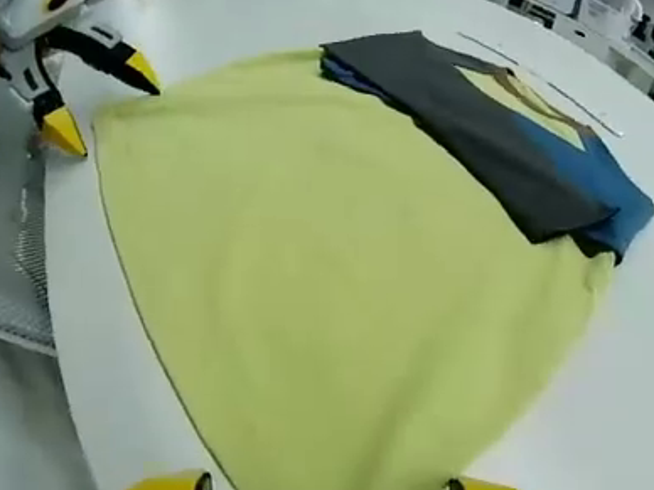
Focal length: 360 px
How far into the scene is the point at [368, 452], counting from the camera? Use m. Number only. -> 0.112
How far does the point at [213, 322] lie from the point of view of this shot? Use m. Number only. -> 0.143
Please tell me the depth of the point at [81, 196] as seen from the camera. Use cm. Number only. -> 19.7
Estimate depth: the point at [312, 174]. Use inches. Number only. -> 8.1
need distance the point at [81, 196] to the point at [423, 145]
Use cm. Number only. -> 23.3
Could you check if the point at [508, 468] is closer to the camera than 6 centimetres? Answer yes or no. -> no
